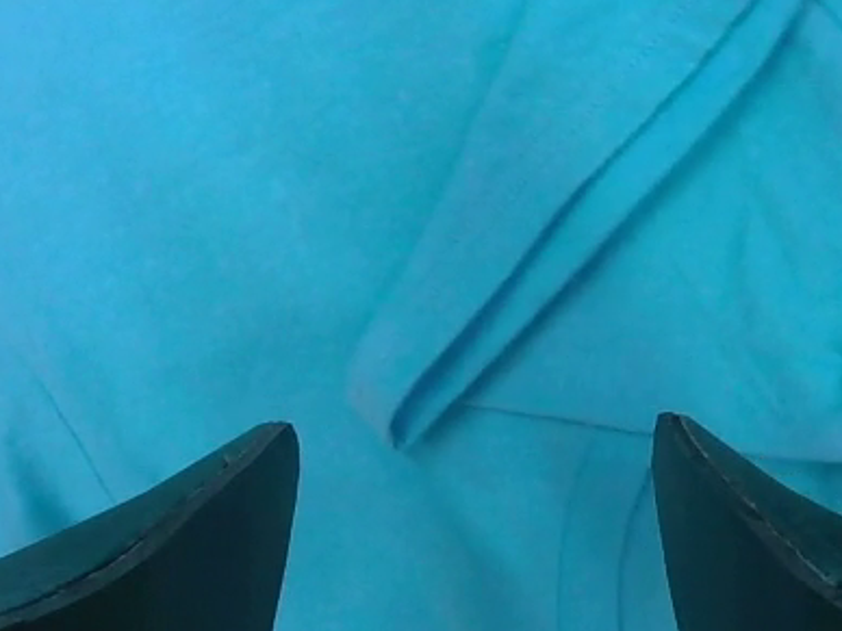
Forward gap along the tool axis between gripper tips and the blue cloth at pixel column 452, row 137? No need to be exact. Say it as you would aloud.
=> one hundred one millimetres
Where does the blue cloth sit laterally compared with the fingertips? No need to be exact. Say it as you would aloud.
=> eight millimetres left
